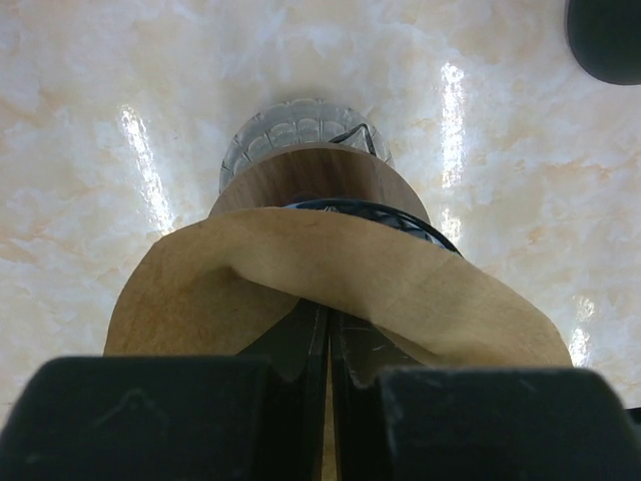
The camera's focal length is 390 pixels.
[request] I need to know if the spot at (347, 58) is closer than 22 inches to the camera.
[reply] Yes.
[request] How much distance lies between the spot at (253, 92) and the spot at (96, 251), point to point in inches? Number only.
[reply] 6.2
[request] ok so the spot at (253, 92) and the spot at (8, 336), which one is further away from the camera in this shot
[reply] spot at (8, 336)
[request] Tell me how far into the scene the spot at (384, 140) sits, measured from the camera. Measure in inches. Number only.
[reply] 9.7
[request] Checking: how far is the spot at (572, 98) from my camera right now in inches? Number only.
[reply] 9.8
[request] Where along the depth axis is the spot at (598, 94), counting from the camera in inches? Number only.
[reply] 9.8
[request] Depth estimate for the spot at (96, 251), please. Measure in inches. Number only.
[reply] 10.7
